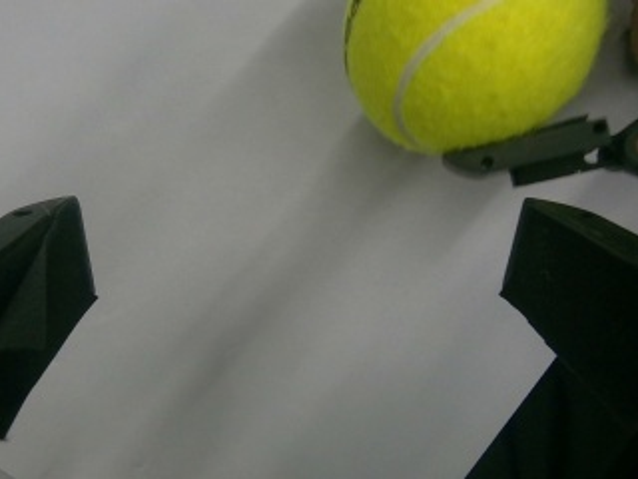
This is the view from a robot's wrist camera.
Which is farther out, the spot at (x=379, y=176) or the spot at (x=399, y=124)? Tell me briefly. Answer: Probably the spot at (x=379, y=176).
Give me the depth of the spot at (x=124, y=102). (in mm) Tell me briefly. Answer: Approximately 173 millimetres.
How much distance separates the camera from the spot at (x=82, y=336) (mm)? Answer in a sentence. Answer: The spot at (x=82, y=336) sits about 169 millimetres away.
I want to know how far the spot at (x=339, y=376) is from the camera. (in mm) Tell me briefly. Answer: Roughly 186 millimetres from the viewpoint.
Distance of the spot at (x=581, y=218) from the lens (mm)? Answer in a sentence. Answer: The camera is 84 millimetres from the spot at (x=581, y=218).
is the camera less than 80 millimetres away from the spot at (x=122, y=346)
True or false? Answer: false
